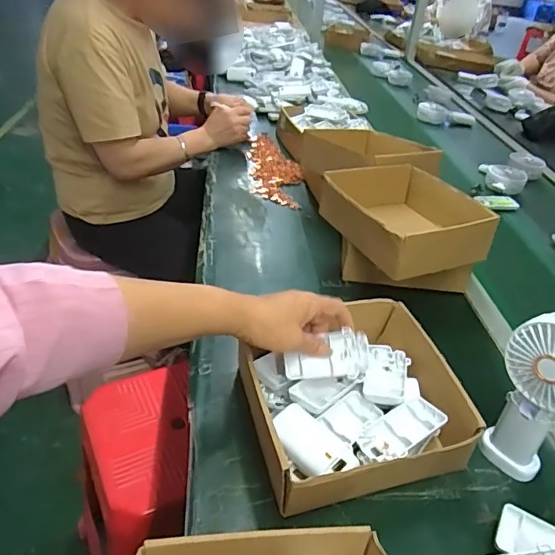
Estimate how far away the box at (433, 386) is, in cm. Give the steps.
Edge pixels: (257, 441), (461, 383)
True size ≈ 23.1 cm
Size in the image = √((461 − 257)² + (441 − 383)²) = 212 px
Focal length ≈ 490 px
Distance = focal length × true size ÷ size in the image = 490 × 23.1 ÷ 212 = 53.4 cm
